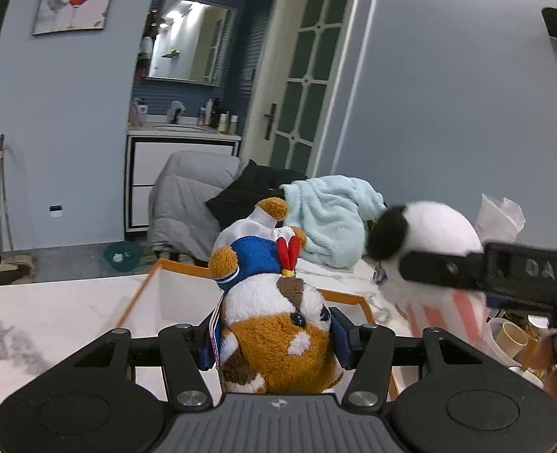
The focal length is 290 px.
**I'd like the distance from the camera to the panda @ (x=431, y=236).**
about 0.151m

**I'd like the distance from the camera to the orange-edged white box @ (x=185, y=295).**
about 0.391m

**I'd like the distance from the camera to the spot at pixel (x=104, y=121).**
about 1.372m

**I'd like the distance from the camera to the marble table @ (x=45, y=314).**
about 0.339m

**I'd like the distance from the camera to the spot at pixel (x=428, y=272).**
about 0.129m

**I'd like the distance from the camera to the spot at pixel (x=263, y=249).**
about 0.146m

